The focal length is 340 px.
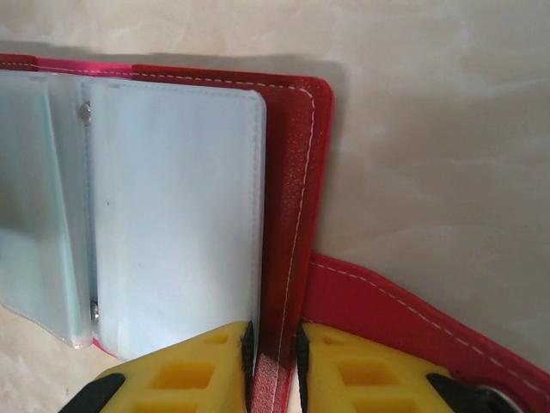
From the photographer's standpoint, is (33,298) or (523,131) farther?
(33,298)

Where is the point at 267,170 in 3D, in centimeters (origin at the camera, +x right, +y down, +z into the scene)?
(-0.2, -1.0, 8.4)

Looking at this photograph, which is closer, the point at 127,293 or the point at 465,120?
the point at 465,120

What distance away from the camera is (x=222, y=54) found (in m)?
0.088

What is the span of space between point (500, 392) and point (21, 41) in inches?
7.01

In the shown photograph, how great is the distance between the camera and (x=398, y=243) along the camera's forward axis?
0.077m

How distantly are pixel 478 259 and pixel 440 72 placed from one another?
39 mm

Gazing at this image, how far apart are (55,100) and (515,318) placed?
133mm

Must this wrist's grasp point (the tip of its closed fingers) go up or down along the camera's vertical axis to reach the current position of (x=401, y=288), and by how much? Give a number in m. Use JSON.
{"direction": "up", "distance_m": 0.017}

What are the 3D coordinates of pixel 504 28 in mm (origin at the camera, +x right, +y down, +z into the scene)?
(43, -34, 62)

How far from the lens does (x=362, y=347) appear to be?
2.93 inches

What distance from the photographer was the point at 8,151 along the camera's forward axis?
0.379ft

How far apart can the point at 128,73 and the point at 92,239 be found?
0.055 metres

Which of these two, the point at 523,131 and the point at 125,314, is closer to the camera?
the point at 523,131

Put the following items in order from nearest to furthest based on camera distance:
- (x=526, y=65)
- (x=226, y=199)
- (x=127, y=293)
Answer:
(x=526, y=65) < (x=226, y=199) < (x=127, y=293)

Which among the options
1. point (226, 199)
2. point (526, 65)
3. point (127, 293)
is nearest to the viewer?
point (526, 65)

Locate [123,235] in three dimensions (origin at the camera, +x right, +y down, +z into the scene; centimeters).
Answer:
(-4.7, 0.8, 10.4)

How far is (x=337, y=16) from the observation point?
0.243 ft

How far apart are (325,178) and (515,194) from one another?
0.039 metres

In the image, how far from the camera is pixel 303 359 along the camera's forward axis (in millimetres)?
82

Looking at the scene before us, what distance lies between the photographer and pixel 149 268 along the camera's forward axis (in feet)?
0.331

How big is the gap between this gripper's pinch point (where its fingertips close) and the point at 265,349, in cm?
0.5

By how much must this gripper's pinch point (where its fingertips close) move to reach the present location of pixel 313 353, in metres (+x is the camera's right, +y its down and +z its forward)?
(0.008, -0.005, -0.021)

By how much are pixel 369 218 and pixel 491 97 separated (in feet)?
0.113

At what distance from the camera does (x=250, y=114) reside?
7.5 centimetres

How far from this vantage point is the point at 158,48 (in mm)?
96

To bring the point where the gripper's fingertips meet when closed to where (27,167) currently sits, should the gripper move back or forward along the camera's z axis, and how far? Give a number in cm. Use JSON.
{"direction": "forward", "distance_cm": 1.9}
